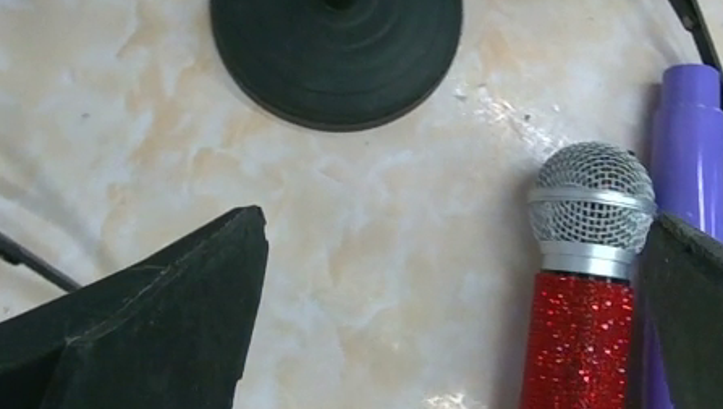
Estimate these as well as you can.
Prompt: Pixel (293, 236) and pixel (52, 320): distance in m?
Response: Roughly 0.203 m.

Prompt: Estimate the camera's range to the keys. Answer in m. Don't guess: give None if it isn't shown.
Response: None

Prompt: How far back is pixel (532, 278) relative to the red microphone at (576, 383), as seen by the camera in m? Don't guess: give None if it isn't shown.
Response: Pixel (532, 278) is 0.043 m farther back.

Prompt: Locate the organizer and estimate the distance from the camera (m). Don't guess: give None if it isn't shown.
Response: None

